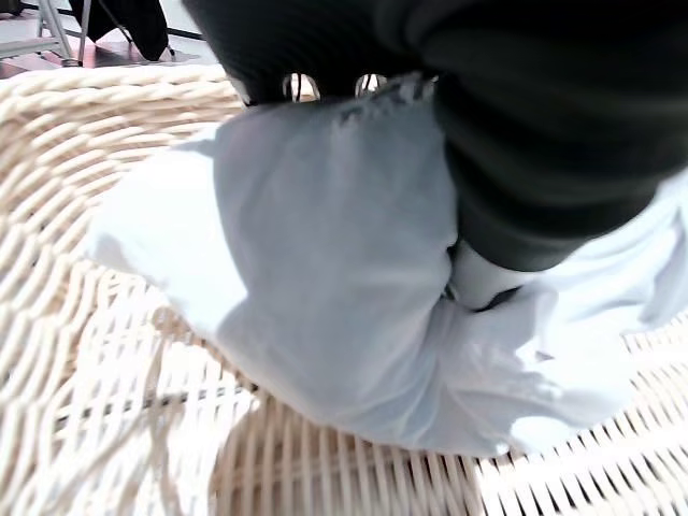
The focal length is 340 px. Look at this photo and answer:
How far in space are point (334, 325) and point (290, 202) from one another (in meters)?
0.03

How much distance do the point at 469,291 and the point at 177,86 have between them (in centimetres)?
13.8

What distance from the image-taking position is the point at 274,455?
0.410ft

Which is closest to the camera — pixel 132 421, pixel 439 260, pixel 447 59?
pixel 447 59

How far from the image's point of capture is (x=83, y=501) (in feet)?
0.36

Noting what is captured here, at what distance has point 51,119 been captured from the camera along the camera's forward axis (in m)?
0.13

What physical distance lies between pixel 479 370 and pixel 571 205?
53 millimetres

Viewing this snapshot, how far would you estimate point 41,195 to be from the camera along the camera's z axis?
0.13 metres

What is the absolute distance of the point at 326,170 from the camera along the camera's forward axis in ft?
0.24

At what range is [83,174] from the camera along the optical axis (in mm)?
142

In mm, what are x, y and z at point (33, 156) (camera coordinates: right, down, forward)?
(-121, -46, 128)

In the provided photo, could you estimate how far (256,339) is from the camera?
8.7cm

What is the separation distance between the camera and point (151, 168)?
0.290 ft

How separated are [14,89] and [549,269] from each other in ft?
0.61

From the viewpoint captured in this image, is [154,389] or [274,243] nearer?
[274,243]

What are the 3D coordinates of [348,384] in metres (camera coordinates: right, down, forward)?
(-0.001, 0.028, 0.087)

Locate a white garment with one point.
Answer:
(321, 269)

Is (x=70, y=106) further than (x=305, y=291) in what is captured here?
Yes
